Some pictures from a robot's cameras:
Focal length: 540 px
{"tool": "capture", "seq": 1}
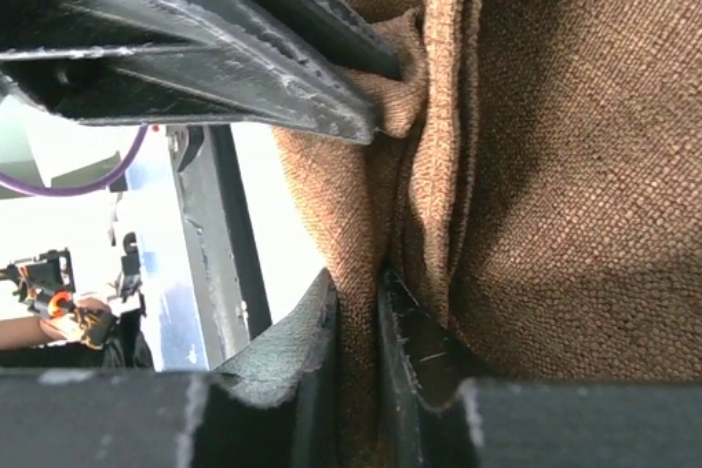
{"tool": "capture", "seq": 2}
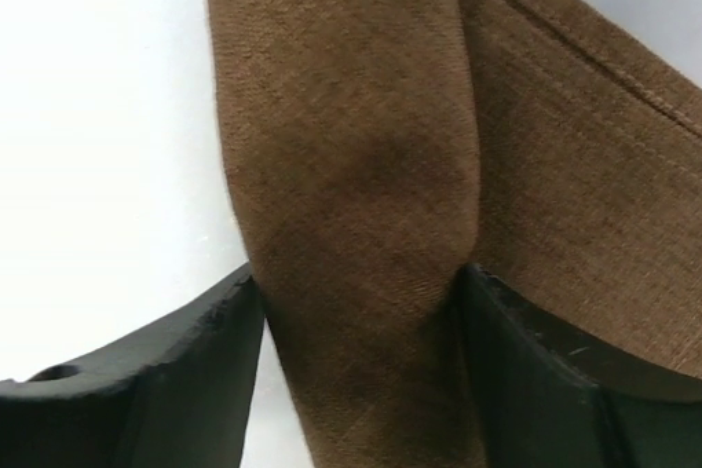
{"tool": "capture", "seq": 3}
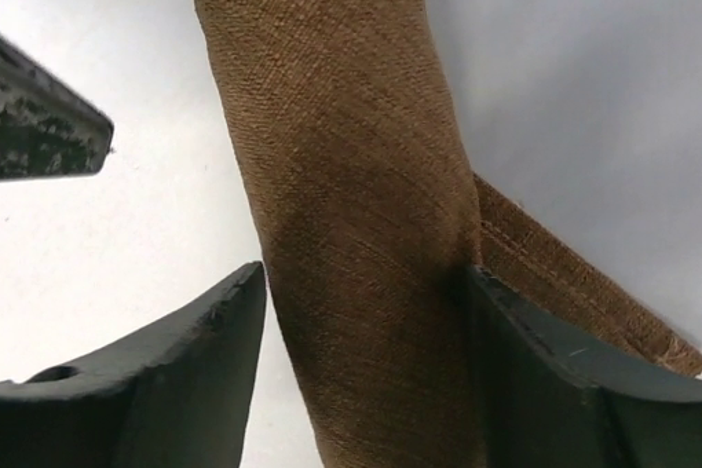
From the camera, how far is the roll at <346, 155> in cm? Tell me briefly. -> The camera is separated from the roll at <346, 155> by 12.8 centimetres.
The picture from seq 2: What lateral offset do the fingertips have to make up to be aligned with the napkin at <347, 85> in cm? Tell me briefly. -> The left/right gap between the gripper fingers and the napkin at <347, 85> measures 0.2 centimetres left.
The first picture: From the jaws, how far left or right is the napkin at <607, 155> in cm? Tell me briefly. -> Relative to the jaws, the side-to-side position of the napkin at <607, 155> is 4.6 centimetres right.
